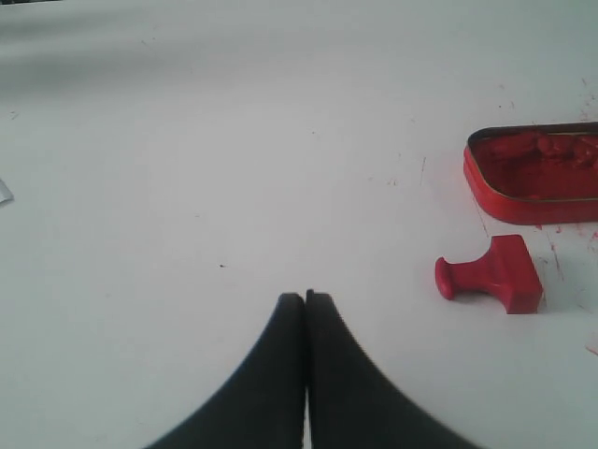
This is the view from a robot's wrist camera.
[request] Now determine: point (128, 134) or point (484, 342), which is farther from the camera?
[reply] point (128, 134)
[request] How far is point (488, 122) from me, looking through this camera?
[reply] 397 mm
[request] the depth at point (579, 242)?
[reply] 297 mm
[request] Give me the direct distance from point (488, 122) to point (179, 278).
[reply] 286 mm
[request] What distance is point (179, 278) from the camera at?
[reply] 284 mm
[request] Which one is farther, camera-wise: point (161, 36) or point (106, 137)?
[reply] point (161, 36)
[request] Distance between point (128, 134) and point (579, 242) please
[reply] 355 mm
[request] Judging from the image, how far is point (484, 342) from point (161, 36)?
[reply] 478 mm
